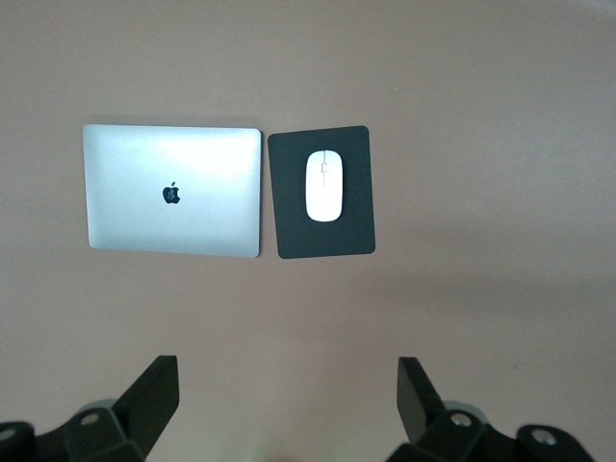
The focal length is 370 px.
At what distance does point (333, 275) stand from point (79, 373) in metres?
0.522

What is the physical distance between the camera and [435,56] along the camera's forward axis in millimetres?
573

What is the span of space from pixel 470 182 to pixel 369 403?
424mm

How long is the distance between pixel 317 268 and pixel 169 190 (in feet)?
0.924

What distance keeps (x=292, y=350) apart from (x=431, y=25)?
580 mm

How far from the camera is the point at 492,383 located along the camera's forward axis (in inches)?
25.52

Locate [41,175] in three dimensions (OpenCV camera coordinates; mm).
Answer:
(-472, -104, 648)

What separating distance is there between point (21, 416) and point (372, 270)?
2.425 feet

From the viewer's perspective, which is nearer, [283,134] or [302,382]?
[283,134]

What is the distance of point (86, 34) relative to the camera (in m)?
0.606

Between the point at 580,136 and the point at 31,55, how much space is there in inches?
35.41

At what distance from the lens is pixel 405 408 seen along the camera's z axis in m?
0.141

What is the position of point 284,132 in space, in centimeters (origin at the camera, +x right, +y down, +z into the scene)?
(-4.3, -16.7, 60.6)

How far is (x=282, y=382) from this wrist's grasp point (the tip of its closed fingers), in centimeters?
55.4

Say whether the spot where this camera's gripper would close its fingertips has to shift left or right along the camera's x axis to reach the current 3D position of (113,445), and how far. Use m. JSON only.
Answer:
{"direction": "left", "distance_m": 0.037}

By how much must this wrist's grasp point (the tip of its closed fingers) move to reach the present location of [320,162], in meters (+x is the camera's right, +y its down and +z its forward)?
(0.026, -0.178, 0.431)

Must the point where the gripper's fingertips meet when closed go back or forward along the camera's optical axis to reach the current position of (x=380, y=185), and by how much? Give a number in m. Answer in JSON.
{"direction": "forward", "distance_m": 0.445}

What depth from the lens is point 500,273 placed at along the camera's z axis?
61.8cm

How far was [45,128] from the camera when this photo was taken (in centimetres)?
63.5

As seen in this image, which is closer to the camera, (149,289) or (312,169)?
(312,169)

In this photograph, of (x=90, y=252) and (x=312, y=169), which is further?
(x=90, y=252)

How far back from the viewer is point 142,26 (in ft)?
1.961

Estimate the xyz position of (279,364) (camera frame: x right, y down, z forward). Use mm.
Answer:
(-57, 233, 671)

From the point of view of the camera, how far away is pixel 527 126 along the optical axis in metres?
0.579

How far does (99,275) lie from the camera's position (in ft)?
2.197
